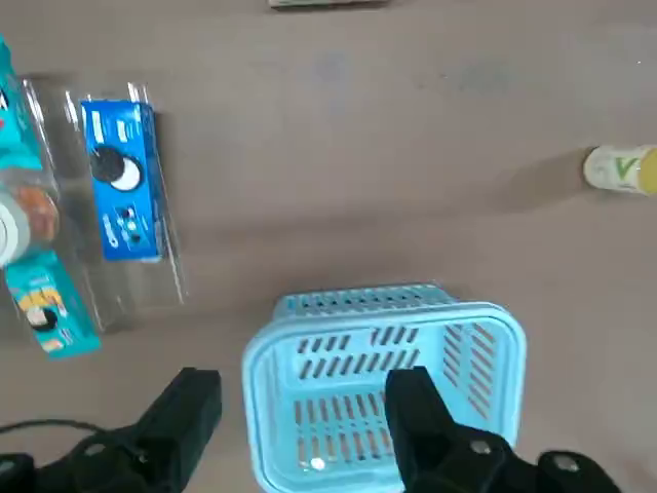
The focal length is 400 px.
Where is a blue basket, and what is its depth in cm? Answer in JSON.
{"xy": [315, 367], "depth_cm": 62.4}
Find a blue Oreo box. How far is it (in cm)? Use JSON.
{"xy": [119, 127], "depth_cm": 42.6}
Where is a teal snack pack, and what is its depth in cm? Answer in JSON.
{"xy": [39, 285], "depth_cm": 41.6}
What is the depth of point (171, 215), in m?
0.539
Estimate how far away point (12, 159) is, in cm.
39.4
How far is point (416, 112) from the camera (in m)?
0.546
